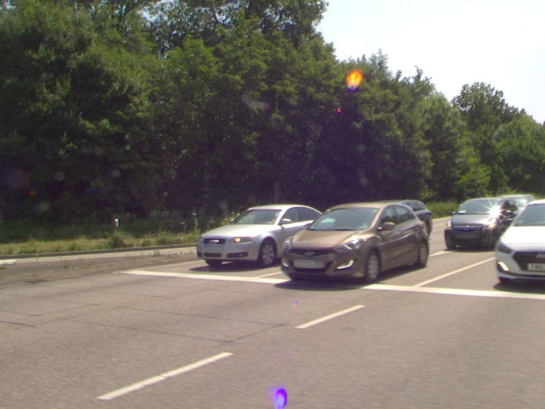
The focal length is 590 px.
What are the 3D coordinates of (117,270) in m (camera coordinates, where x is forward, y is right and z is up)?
(14.41, -3.65, -1.52)

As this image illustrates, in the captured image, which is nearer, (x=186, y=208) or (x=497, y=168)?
(x=186, y=208)

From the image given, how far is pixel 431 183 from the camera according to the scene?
47134 mm

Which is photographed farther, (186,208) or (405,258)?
(186,208)

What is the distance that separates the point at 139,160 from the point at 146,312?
21.9 metres

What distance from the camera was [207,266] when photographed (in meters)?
15.2

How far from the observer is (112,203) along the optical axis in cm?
2931

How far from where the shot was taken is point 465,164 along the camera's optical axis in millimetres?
47572

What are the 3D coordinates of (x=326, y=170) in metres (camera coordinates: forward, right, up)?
(35.60, 3.34, 1.99)

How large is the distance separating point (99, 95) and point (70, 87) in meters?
1.72

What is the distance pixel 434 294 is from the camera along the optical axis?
372 inches

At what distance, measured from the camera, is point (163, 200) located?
31.2m

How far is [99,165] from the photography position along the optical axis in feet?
95.4

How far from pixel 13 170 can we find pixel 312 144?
1724 cm

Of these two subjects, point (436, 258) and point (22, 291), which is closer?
point (22, 291)

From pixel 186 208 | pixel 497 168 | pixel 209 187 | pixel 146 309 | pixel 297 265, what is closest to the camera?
pixel 146 309

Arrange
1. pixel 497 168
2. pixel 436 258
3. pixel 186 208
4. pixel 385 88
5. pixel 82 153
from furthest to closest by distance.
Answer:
pixel 497 168, pixel 385 88, pixel 186 208, pixel 82 153, pixel 436 258

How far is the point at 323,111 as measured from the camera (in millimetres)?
32514

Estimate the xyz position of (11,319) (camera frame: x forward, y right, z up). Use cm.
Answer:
(846, -359, -153)

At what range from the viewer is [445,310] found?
813 centimetres

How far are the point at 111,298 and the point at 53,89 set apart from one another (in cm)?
2170

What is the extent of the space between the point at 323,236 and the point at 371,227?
1.00 metres

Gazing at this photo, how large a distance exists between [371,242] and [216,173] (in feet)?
81.7
